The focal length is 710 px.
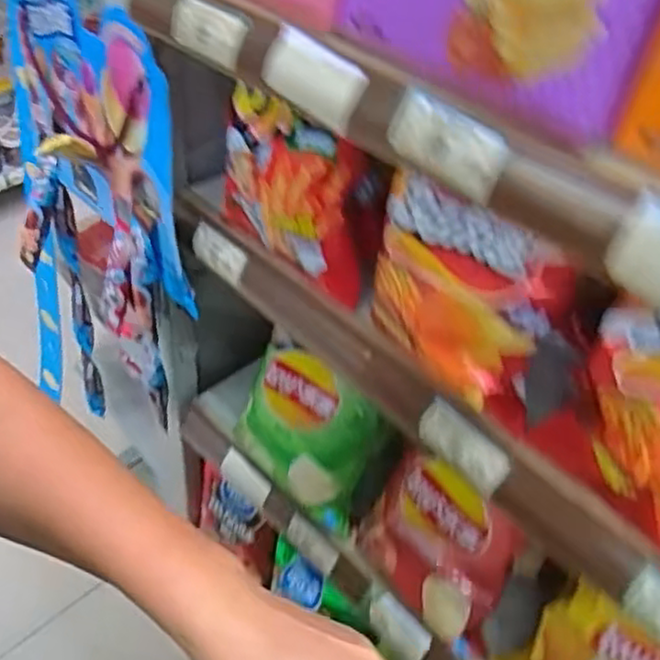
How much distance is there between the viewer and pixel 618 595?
0.422m

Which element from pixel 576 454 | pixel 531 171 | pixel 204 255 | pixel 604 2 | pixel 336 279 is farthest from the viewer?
pixel 204 255

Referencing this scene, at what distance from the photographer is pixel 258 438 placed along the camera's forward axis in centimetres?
69.6

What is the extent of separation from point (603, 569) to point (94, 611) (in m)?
1.239

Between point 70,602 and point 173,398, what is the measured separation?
84.0cm

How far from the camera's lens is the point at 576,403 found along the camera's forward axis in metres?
0.437

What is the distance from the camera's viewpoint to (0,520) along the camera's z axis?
371 millimetres

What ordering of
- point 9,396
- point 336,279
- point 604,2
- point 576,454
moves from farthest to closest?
point 336,279, point 576,454, point 9,396, point 604,2

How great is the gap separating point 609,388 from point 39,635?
4.390 ft

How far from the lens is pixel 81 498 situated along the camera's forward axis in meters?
0.356

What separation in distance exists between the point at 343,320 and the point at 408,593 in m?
0.274

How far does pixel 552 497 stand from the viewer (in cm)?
44.3

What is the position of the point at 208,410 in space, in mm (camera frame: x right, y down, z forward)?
(-137, 88, 794)

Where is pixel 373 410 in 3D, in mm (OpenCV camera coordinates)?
(36, 70, 643)

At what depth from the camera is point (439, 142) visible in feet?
1.157

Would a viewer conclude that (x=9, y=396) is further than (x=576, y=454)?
No

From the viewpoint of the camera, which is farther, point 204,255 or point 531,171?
point 204,255

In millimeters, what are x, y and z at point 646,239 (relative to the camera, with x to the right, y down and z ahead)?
(130, -39, 303)

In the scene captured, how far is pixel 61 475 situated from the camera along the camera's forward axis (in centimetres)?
35.7

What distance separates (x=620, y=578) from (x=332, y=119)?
0.301 m

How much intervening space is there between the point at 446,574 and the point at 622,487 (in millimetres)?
257

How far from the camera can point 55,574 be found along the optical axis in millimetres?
1414
